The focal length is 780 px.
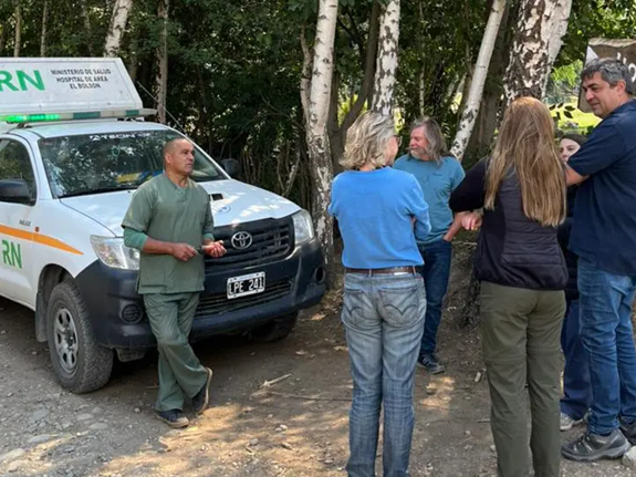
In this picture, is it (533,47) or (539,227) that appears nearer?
(539,227)

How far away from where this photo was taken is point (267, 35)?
27.4 ft

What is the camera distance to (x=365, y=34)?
10116mm

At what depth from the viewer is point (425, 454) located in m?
4.44

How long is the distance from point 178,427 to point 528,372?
2351 millimetres

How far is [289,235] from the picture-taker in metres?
5.78

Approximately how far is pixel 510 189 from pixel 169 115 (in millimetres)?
9081

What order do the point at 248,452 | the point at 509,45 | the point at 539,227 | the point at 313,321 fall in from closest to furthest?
1. the point at 539,227
2. the point at 248,452
3. the point at 313,321
4. the point at 509,45

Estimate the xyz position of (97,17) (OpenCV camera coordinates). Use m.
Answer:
(-3.16, -3.18, 11.19)

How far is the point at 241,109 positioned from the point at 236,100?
205mm

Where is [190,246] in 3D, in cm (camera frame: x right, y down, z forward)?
(-78, 5, 482)

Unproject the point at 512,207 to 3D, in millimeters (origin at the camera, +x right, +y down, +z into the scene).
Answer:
(869, -138, 3500)

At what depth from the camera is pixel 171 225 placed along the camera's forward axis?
480 cm

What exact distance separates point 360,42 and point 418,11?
0.82m

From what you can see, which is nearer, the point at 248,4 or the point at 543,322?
the point at 543,322

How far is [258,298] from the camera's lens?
556cm

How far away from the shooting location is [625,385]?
4264mm

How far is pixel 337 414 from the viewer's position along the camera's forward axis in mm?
5091

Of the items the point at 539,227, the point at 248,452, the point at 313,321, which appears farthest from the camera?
the point at 313,321

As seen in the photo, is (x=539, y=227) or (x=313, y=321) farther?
(x=313, y=321)

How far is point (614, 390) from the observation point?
408cm

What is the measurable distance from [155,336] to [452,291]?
10.5 ft

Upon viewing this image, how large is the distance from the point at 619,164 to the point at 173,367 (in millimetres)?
2899
